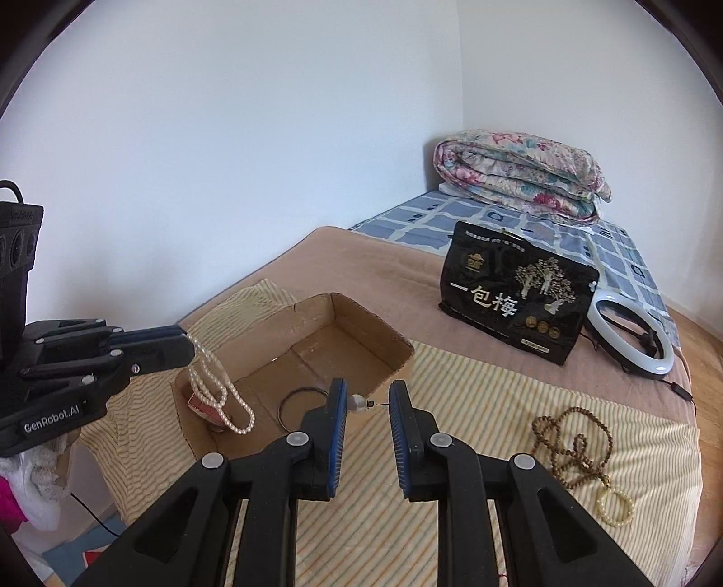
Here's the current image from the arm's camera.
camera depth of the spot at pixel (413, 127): 35in
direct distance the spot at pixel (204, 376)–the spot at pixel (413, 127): 42in
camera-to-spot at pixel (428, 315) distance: 18in
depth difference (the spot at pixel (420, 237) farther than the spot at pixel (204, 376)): 16in
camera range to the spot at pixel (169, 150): 13in
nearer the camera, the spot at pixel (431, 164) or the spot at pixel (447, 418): The spot at pixel (447, 418)
